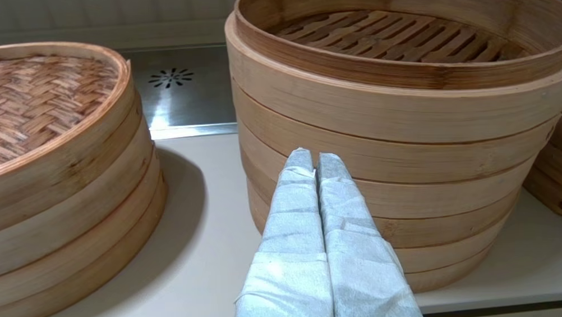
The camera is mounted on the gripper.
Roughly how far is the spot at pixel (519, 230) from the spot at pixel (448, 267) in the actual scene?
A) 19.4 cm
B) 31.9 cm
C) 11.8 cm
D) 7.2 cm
C
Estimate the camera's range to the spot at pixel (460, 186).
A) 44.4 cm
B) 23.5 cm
B
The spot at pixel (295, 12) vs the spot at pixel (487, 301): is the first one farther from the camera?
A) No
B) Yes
B
